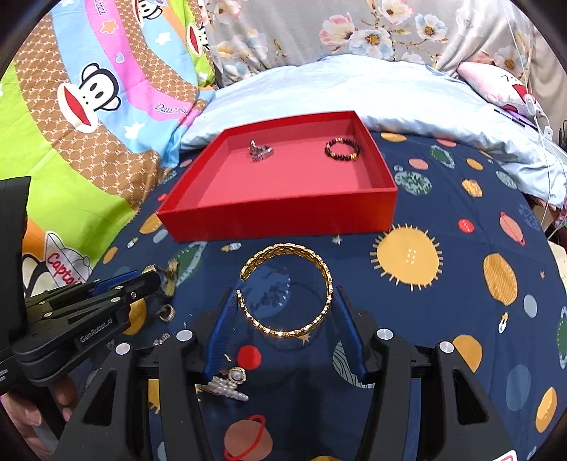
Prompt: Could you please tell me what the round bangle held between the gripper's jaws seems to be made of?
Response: Gold-coloured metal

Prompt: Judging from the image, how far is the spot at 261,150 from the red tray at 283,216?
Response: Approx. 20.1cm.

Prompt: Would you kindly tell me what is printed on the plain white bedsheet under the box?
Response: The sheet is dark blue, with colourful space-like shapes.

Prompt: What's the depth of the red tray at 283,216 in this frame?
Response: Approx. 19.4cm.

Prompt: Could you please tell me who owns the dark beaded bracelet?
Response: I can't tell from the photo who owns the bracelet.

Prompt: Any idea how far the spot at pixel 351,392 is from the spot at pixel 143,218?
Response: Approx. 36.8cm.

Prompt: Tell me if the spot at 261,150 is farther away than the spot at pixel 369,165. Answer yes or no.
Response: Yes.

